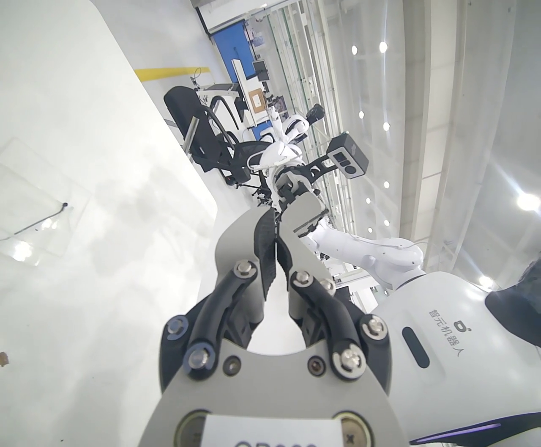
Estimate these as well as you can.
[INFO] the surface at (268, 26) to the surface at (192, 69) straight line (m): 2.89
[INFO] spatial distance the surface at (206, 18) to the surface at (314, 22) (m): 2.34
[INFO] the surface at (206, 18) distance from viewpoint (m): 3.99
[INFO] camera-to-surface at (446, 28) distance (m): 2.47
